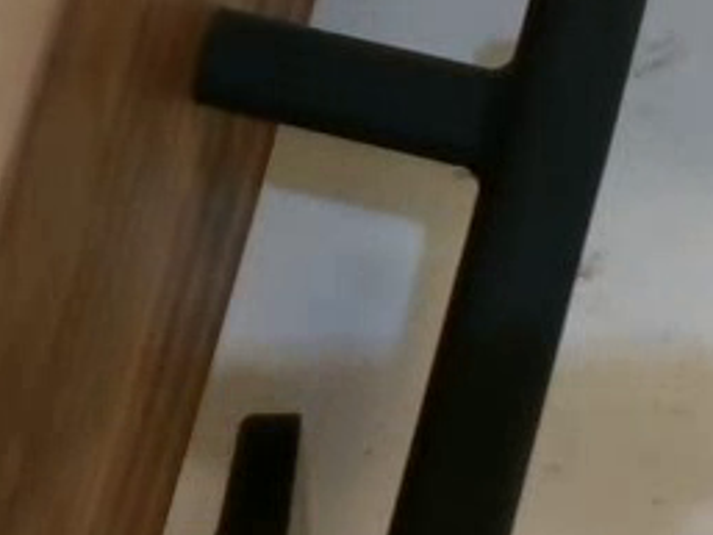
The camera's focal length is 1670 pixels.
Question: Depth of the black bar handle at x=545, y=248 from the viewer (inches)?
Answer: roughly 8.1 inches

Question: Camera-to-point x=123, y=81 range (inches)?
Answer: roughly 7.8 inches

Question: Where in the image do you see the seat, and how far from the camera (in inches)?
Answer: I don't see the seat anywhere in the frame.

